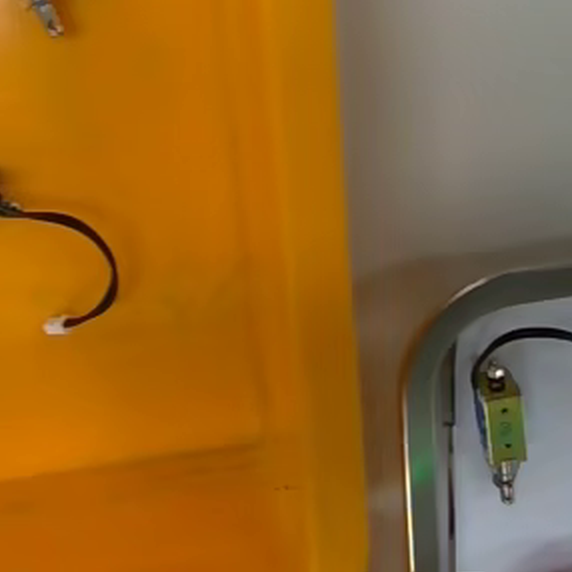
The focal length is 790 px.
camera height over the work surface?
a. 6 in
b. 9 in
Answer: b
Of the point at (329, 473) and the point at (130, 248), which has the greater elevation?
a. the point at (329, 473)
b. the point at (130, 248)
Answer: a
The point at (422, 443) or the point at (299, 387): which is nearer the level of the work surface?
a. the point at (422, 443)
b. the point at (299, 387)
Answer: a
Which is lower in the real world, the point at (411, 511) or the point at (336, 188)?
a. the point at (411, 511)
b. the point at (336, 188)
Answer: a
